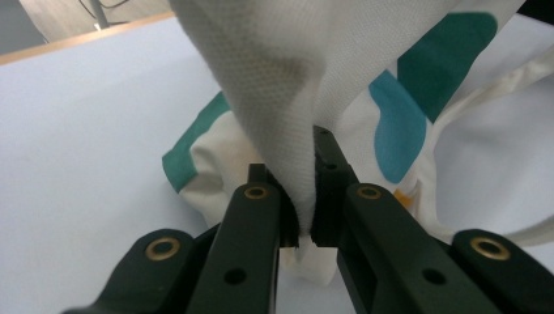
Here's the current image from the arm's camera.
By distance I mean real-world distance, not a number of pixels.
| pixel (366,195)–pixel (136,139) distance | 22 cm |
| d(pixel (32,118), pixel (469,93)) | 43 cm |
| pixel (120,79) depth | 29 cm |
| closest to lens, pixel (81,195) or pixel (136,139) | pixel (81,195) |
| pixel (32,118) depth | 25 cm |
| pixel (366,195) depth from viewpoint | 8 cm |
